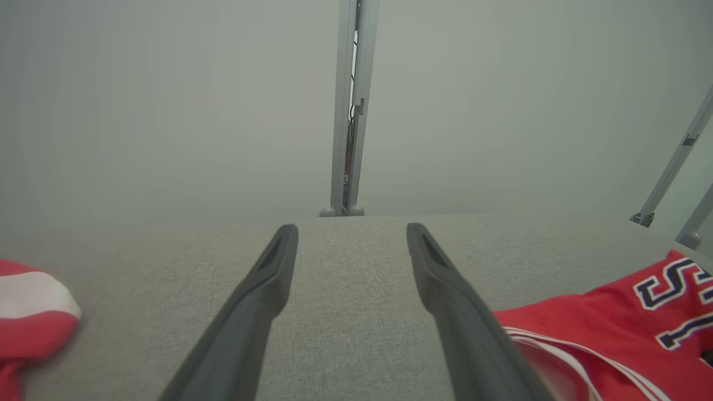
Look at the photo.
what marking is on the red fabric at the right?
dark letters with white outlines
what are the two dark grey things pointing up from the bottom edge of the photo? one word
fingers
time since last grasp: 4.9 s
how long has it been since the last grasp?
4.9 s
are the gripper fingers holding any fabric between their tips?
no, there's nothing between the fingertips.
Estimate the camera's range to the garment near (613, 335). No need to be exact.
about 20 cm
What's the distance from my viewpoint to the surface at (487, 331)? No need to be exact.
about 6 cm
